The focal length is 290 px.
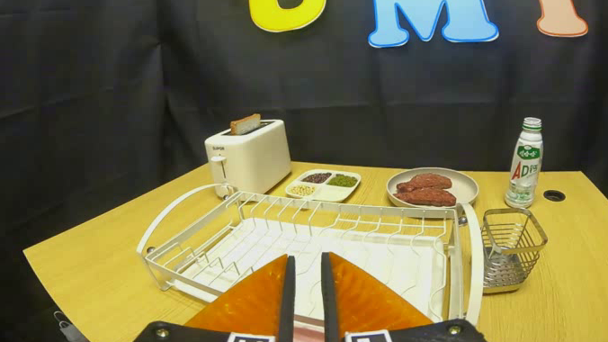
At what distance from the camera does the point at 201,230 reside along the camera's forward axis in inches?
20.89

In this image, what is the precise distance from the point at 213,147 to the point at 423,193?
1.505 ft

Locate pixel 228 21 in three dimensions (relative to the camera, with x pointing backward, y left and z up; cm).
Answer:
(-85.9, 26.5, 57.8)

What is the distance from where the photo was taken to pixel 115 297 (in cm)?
32.9

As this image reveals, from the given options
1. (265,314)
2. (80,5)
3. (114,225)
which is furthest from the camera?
(80,5)

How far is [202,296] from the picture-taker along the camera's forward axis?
1.123 feet

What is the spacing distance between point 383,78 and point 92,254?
841 millimetres

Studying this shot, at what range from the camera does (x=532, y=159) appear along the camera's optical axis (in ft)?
1.378

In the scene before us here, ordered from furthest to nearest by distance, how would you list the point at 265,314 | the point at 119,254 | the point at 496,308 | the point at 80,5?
the point at 80,5
the point at 119,254
the point at 496,308
the point at 265,314

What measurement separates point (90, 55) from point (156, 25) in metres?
0.325

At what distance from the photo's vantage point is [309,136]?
88.9 cm

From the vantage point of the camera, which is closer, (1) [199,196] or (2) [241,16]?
(1) [199,196]

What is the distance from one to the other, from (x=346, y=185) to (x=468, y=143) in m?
0.355

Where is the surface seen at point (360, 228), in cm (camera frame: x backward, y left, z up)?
(-50.0, -9.7, -11.6)

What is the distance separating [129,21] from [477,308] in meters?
1.268

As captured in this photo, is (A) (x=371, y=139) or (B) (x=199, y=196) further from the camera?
(A) (x=371, y=139)

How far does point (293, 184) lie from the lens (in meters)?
0.716

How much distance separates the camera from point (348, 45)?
0.748m

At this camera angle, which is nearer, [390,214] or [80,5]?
[390,214]

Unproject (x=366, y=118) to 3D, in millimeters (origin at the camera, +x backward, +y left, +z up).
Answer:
(-799, -175, 167)

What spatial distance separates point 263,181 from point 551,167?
774mm

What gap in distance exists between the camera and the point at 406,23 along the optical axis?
65.6 cm

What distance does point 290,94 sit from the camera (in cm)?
86.5
